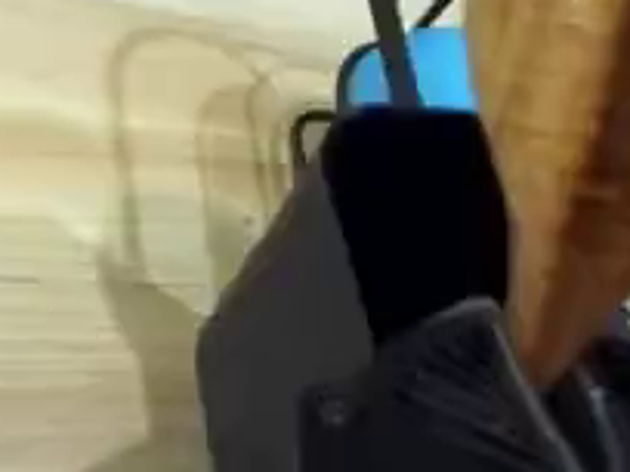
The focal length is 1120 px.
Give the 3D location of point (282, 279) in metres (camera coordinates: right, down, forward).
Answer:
(-0.007, 0.010, 0.255)

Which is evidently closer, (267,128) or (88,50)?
(88,50)

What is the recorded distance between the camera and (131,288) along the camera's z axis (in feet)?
1.143

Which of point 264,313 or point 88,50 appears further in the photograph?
point 88,50

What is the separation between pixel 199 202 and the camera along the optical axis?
1.238 feet

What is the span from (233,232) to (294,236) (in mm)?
134

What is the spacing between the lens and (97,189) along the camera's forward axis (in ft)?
1.174

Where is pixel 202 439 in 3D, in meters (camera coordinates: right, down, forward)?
(-0.034, 0.062, 0.338)

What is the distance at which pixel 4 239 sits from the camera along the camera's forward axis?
332 mm

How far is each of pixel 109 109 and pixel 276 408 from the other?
152mm

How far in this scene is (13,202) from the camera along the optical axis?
0.339 m

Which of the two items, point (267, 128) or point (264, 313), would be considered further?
point (267, 128)

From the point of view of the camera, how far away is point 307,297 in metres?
0.243

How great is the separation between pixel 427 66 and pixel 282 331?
12.8 centimetres

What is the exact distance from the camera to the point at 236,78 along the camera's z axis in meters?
0.412

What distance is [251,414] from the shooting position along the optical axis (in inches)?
10.88

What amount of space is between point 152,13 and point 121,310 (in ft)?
0.389
